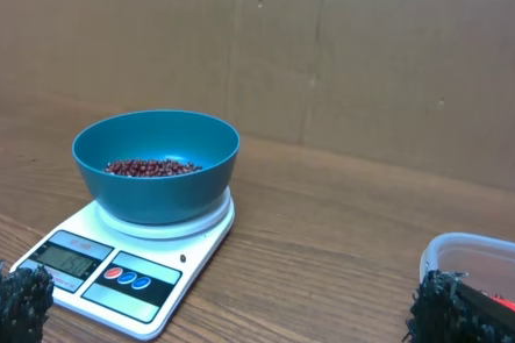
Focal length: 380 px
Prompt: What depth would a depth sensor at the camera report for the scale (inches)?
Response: about 13.1 inches

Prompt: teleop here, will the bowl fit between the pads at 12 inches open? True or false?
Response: true

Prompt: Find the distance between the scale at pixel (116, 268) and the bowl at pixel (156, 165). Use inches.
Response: about 5.3 inches

